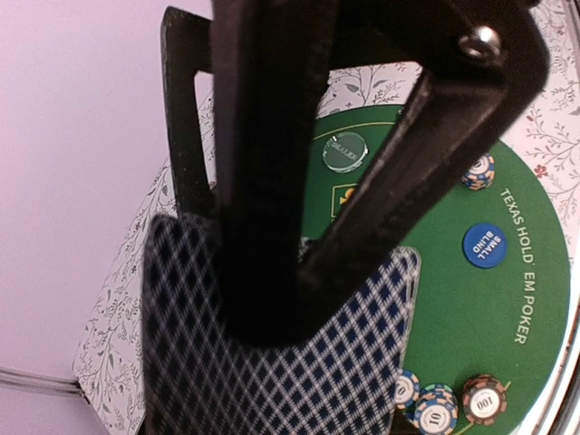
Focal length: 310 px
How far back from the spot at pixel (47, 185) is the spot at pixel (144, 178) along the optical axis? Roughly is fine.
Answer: About 16 cm
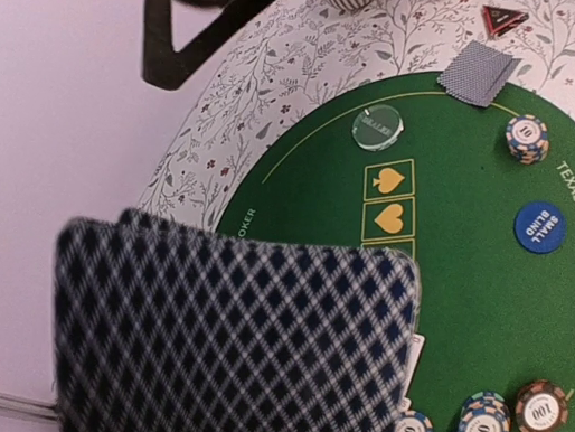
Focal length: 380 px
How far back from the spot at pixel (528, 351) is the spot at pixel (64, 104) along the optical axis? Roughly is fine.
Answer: About 25 cm
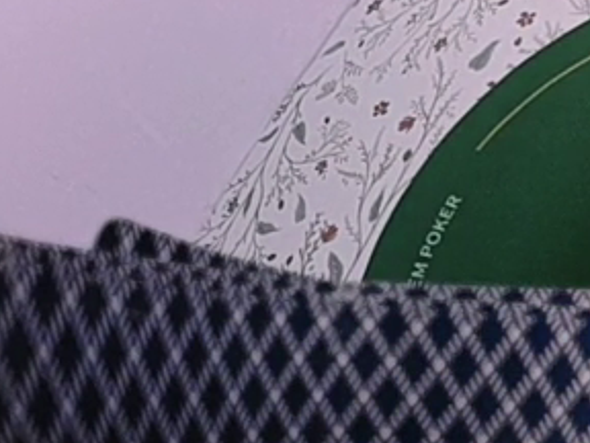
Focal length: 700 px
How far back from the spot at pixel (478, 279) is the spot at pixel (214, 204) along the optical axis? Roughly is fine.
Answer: About 26 cm
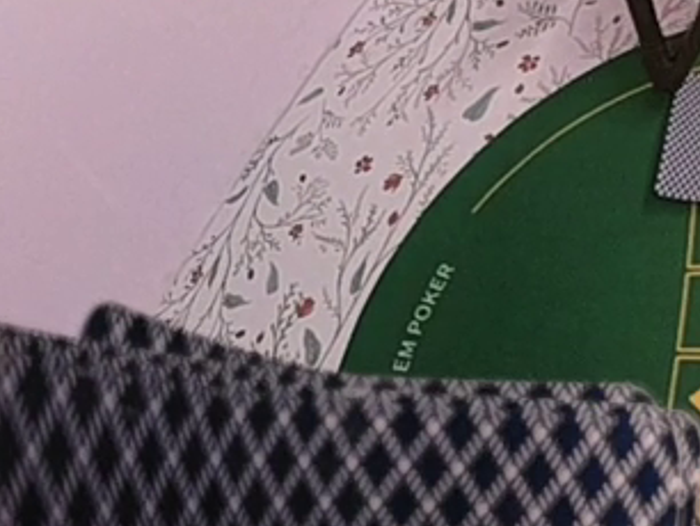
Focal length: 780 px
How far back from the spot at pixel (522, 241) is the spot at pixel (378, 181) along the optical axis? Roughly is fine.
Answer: About 11 cm
